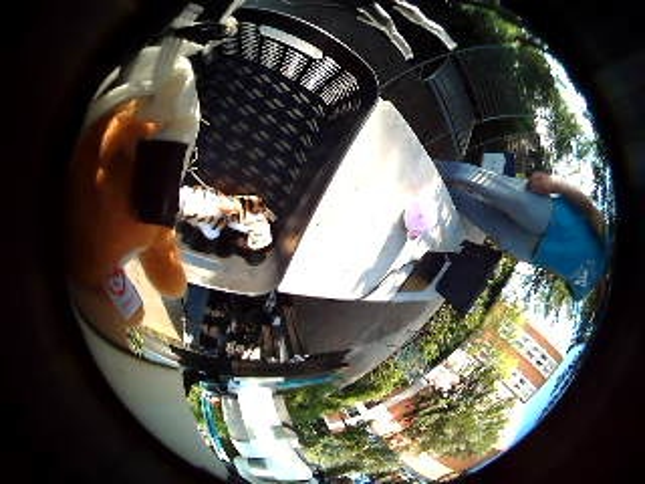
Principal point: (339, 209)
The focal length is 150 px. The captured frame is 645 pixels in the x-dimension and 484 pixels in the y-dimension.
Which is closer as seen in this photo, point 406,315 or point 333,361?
point 333,361

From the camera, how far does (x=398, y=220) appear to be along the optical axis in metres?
0.48

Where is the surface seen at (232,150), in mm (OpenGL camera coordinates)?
(-185, 128, -219)

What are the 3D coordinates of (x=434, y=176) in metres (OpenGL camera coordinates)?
(0.362, 0.171, -0.493)

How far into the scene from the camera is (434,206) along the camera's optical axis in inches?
16.28

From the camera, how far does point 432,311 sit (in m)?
3.09

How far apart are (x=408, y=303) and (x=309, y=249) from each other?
234.6cm

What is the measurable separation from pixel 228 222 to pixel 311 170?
0.16 metres

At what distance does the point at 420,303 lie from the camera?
2314 mm

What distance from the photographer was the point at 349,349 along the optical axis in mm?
1941

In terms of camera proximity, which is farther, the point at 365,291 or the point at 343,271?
the point at 365,291

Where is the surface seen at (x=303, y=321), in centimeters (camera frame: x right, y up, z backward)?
(-31.3, -91.6, -123.7)

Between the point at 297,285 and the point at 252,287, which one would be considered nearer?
the point at 252,287

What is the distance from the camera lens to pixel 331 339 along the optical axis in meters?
1.57

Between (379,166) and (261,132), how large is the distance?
28.6 centimetres

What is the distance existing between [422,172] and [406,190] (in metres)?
0.10

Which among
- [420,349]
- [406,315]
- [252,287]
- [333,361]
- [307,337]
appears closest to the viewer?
[252,287]

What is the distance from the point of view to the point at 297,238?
0.20 meters

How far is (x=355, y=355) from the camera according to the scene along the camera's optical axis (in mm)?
2198

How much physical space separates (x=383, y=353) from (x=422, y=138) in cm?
448.1

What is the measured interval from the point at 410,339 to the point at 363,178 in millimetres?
4859

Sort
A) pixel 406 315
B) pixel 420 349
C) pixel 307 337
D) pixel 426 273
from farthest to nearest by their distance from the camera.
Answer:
pixel 420 349 > pixel 406 315 > pixel 307 337 > pixel 426 273

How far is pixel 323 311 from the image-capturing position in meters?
1.28
